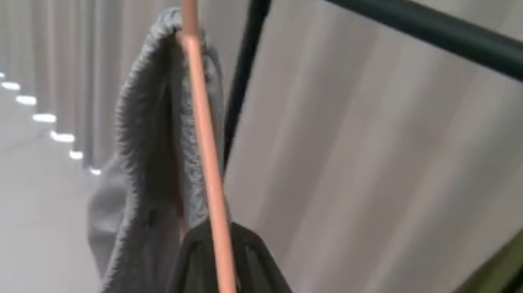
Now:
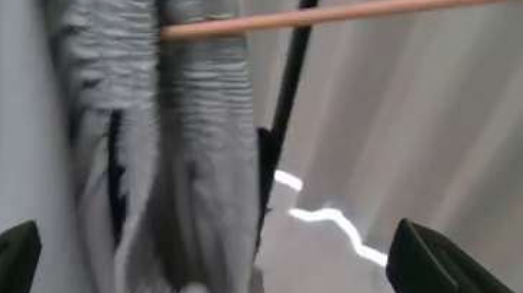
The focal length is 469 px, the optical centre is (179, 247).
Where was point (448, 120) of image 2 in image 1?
[361, 224]
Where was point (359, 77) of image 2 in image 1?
[288, 180]
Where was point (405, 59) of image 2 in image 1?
[326, 170]
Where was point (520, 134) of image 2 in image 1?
[418, 242]
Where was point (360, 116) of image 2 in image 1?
[289, 213]
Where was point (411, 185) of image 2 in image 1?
[331, 278]
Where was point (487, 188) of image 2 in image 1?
[394, 286]
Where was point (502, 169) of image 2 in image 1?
[405, 270]
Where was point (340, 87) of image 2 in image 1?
[272, 187]
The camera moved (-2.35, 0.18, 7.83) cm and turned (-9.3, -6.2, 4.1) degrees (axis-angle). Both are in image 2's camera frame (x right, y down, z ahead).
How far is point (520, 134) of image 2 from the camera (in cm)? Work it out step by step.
In image 1: (418, 242)
Lens distortion: too large to triangulate
Depth by eye ≈ 97.0 cm
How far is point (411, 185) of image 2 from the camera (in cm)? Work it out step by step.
In image 1: (331, 278)
Lens distortion: small
Without the rotation = (331, 278) rotated by (9.3, 6.2, -4.1) degrees = (389, 188)
Parallax in x = 389 - 411 = -22 px
Pixels from centre = 389 - 179 = 210 px
Depth = (focal length · move right - pixels from centre · move ahead) / parallax = (469 · (-2.35) - 210 · 7.83) / (-22) = (-1102.15 - 1644.3) / (-22) = -2746.45 / (-22) = 124.8 cm
